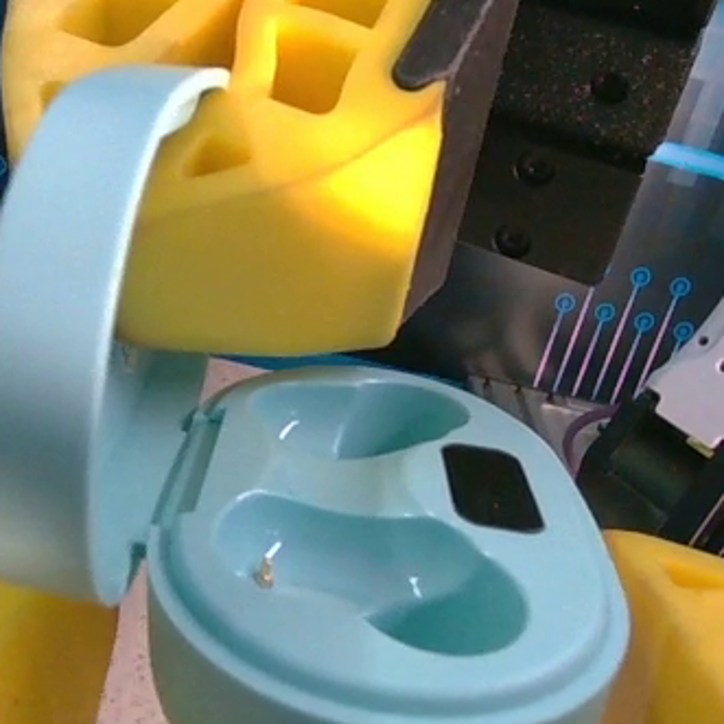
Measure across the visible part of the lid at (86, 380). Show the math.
Actual span ≈ 3.8 cm
Edges: (70, 595), (110, 71)
Span in pixels = √((110 - 70)² + (595 - 71)²) = 526 px
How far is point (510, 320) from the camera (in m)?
0.750
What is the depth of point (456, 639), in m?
0.065
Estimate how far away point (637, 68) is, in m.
0.130
